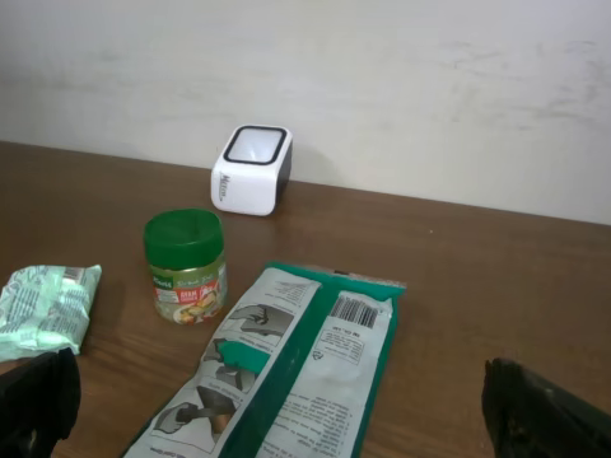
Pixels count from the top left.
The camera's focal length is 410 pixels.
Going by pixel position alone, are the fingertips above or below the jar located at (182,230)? The fingertips appear below the jar located at (182,230) in the picture.
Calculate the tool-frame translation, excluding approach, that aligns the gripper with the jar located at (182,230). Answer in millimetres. Go 74 millimetres left and 73 millimetres down.
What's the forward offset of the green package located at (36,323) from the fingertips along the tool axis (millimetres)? 184 millimetres in the pointing direction.
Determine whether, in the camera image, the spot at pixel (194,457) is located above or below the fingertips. In the camera image, the spot at pixel (194,457) is below the fingertips.
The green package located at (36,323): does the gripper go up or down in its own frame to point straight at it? It's down.
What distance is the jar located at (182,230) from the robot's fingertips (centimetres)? Distance is 26 centimetres.
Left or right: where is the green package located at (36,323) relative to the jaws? I'd say left.
